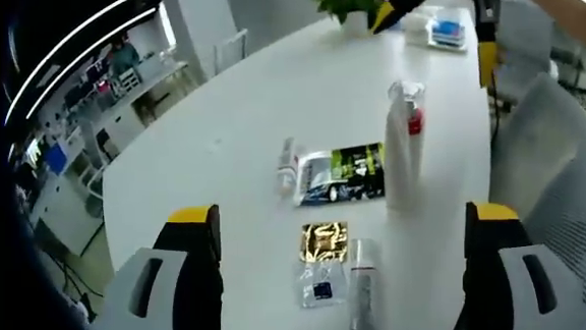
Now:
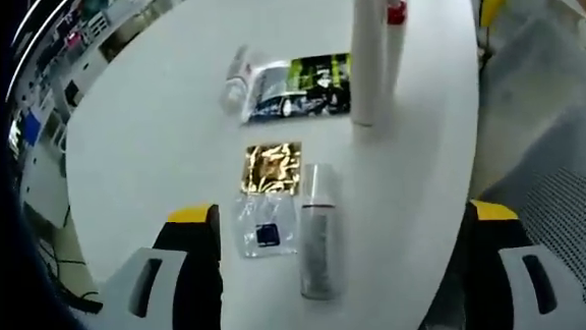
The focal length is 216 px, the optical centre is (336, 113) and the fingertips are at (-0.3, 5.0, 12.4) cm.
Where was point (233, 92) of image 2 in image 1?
[285, 180]
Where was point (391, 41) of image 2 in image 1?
[413, 144]
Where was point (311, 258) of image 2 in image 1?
[358, 305]
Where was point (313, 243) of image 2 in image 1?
[360, 295]
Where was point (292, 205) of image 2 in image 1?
[342, 268]
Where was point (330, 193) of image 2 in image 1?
[372, 258]
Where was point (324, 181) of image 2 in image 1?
[366, 251]
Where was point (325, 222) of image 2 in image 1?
[369, 280]
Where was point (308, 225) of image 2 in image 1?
[355, 282]
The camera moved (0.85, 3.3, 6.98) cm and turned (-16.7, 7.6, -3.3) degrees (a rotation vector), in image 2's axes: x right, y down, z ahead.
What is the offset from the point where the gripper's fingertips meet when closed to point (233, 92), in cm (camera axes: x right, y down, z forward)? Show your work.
In image 1: (285, 180)
Lens distortion: too large to triangulate
Depth ≈ 26.3 cm
Right of the camera ≈ -13.7 cm
Down from the camera ≈ -2.9 cm
From the fingertips = (right, down, depth) - fingertips = (-13.7, -2.9, 26.3) - (-0.3, 5.0, 12.4) = (-13.4, -7.9, 13.9) cm
Between the fingers? no
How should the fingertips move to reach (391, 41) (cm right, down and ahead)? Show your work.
In image 1: (413, 144)
Lens distortion: too large to triangulate
Depth ≈ 18.0 cm
Right of the camera ≈ 4.9 cm
Down from the camera ≈ -6.4 cm
From the fingertips = (right, down, depth) - fingertips = (4.9, -6.4, 18.0) - (-0.3, 5.0, 12.4) = (5.2, -11.4, 5.6) cm
Between the fingers? no
